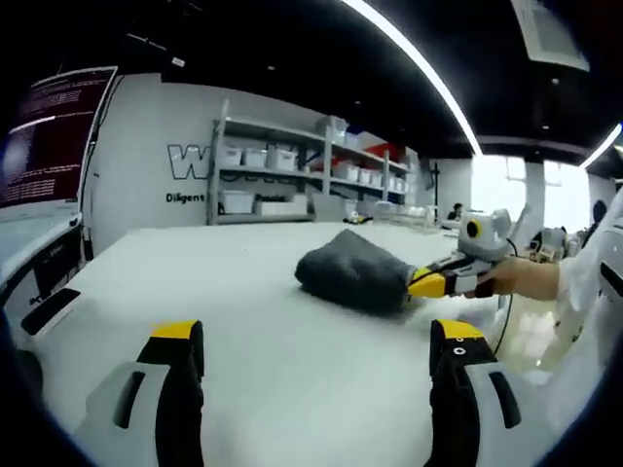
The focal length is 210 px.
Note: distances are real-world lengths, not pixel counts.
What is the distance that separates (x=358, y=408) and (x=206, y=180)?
2.916m

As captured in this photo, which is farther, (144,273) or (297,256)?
(297,256)

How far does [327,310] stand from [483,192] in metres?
6.356

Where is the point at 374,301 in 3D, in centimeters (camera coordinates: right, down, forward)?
(8.3, 9.7, 27.7)

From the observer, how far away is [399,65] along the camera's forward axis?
81.15 inches

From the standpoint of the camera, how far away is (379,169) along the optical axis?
15.348 ft

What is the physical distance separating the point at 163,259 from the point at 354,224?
4.284ft

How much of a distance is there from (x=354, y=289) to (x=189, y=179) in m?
2.766

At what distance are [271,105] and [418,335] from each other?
357.0 cm

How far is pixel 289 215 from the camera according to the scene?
110.09 inches

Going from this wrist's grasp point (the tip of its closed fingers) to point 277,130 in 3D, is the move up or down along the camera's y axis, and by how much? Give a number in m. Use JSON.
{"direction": "up", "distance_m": 1.402}

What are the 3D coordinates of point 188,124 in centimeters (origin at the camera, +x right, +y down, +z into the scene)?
(-173.0, -148.1, 211.4)

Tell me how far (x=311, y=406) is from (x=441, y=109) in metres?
4.709

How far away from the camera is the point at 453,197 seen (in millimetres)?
5175

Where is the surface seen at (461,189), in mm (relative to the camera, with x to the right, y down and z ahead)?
(4321, -1311, 4918)

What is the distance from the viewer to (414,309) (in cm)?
27.4

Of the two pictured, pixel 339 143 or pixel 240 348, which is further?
pixel 339 143

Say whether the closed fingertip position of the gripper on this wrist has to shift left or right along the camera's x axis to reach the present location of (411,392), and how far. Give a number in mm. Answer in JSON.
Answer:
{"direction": "right", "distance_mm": 84}

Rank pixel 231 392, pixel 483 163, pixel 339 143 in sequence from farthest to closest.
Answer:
1. pixel 483 163
2. pixel 339 143
3. pixel 231 392

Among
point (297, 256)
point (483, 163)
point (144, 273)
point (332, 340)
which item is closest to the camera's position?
point (332, 340)

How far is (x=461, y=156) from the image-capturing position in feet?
15.544

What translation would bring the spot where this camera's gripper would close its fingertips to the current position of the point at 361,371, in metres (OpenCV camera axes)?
(0.045, 0.078, 0.034)

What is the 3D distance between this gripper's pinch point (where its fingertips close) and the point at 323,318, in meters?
0.146

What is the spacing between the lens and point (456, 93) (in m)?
2.416

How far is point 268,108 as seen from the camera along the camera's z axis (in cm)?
284.2

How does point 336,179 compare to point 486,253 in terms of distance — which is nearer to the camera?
point 486,253

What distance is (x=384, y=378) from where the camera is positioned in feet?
0.476
